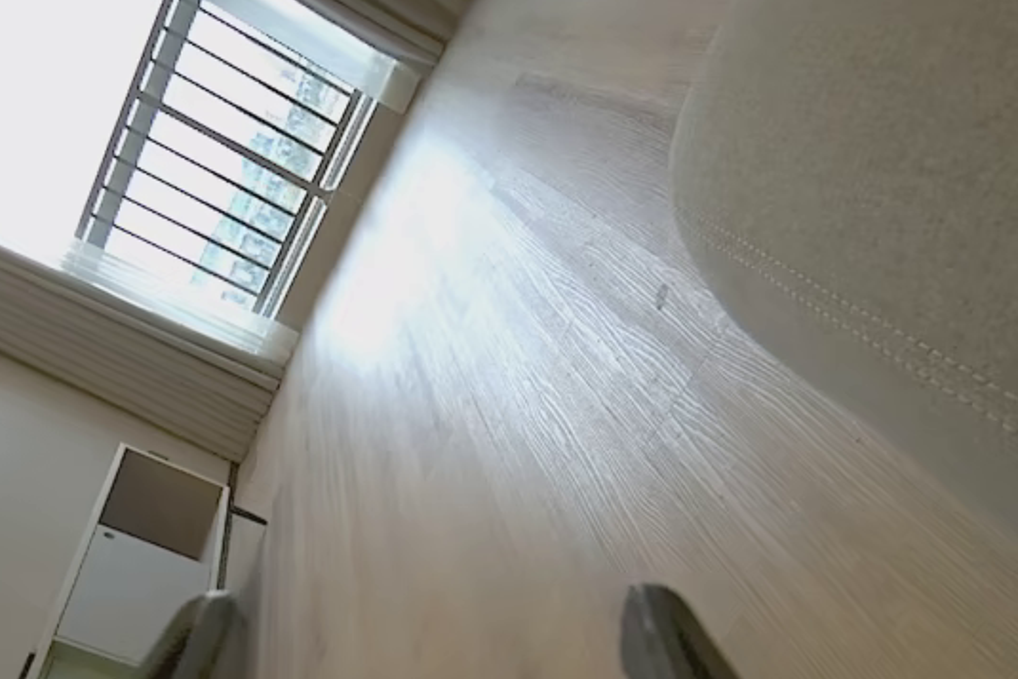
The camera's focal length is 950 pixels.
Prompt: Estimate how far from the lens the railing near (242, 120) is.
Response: About 3.7 m

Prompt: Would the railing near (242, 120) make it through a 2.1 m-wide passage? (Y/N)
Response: Y

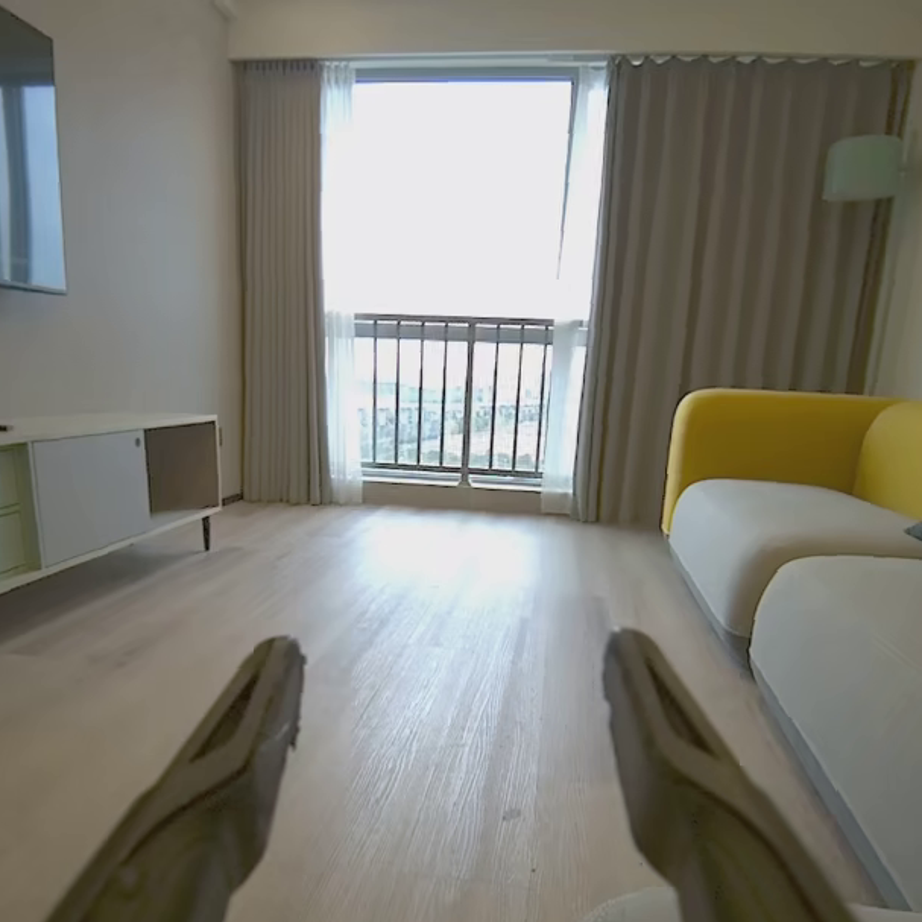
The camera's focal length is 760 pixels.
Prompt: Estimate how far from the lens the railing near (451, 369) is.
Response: About 3.9 m

